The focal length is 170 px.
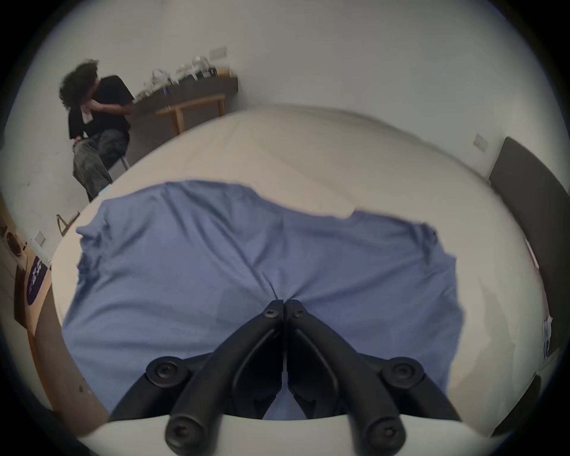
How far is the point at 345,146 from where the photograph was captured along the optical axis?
1.442ft

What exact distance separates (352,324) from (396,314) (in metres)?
0.05

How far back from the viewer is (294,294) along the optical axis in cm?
15.0

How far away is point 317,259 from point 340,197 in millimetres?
132

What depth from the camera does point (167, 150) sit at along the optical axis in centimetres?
40.8

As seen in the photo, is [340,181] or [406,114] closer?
[340,181]

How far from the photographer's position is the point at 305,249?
0.612 feet

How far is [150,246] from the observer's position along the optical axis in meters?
0.18

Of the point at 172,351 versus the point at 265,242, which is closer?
the point at 172,351

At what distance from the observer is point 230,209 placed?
0.737 feet

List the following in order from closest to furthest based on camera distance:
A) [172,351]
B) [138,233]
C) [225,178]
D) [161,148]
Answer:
1. [172,351]
2. [138,233]
3. [225,178]
4. [161,148]

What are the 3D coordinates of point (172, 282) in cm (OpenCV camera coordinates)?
(-12.3, 5.8, 15.1)

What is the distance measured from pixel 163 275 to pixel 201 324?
76 millimetres

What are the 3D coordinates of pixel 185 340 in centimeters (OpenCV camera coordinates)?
(-9.2, 10.3, 11.5)

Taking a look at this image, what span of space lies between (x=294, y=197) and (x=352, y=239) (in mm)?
110

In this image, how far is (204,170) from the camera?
310 millimetres

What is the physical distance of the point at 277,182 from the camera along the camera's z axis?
0.28 meters

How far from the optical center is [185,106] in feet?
2.02

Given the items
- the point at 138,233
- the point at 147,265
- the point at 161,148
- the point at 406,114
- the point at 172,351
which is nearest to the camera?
the point at 172,351

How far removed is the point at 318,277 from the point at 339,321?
0.05 meters

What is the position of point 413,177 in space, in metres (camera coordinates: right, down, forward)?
(0.345, -0.137, 0.355)

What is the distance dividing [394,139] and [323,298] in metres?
0.83

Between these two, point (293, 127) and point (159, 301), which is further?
point (293, 127)
